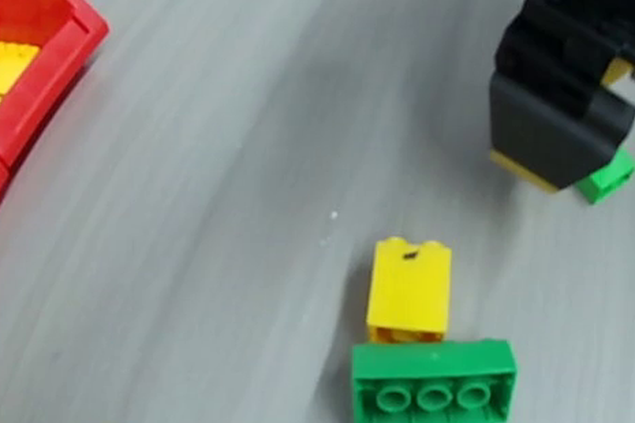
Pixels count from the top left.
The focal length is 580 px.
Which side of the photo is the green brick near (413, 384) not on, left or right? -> left
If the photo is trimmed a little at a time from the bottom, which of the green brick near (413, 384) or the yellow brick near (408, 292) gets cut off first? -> the green brick
